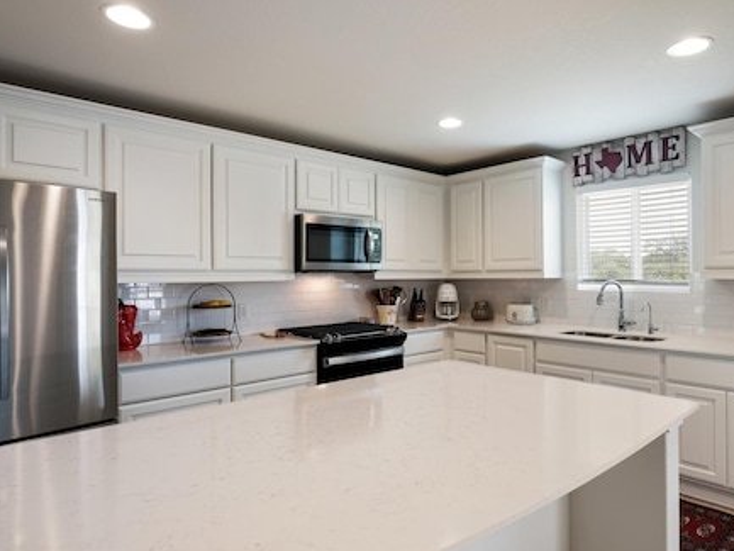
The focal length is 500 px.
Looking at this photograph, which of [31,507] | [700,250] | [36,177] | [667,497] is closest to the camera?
[31,507]

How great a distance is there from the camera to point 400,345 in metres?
3.66

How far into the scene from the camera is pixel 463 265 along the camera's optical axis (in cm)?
432

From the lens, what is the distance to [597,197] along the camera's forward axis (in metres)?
3.72

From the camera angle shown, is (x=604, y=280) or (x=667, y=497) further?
(x=604, y=280)

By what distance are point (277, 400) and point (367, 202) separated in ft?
7.90

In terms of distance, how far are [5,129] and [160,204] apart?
73 centimetres

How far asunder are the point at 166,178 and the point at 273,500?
2441mm

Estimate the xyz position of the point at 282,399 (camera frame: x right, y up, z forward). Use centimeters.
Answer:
(-28, -42, 173)

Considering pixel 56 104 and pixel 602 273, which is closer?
pixel 56 104

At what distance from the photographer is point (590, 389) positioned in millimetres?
1734

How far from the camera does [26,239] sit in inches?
89.8

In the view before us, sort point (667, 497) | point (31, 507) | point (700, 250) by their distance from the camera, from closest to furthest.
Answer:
point (31, 507) → point (667, 497) → point (700, 250)

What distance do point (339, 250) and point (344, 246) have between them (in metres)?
0.05

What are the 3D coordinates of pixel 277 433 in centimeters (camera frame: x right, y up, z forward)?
(-24, -43, 137)

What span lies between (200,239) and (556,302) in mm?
2735

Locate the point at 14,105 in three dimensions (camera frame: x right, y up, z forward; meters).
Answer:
(-1.62, 0.79, 2.51)

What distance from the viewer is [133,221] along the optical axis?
2.85 metres

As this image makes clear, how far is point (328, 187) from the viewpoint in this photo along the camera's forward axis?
3.67 m

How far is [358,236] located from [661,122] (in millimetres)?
2221

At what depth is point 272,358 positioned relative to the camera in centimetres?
311

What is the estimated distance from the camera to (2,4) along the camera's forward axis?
1.97 metres

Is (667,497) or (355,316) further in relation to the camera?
(355,316)
